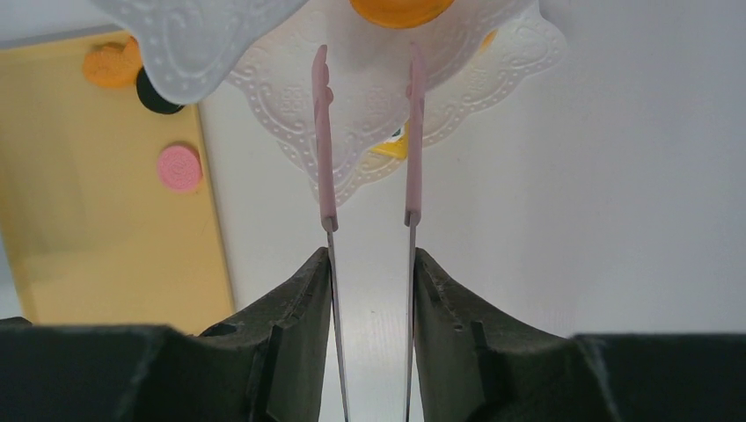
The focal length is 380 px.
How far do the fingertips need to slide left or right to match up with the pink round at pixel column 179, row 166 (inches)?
It comes to 7.2 in to the left.
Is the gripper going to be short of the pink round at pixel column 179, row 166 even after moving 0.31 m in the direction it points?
Nope
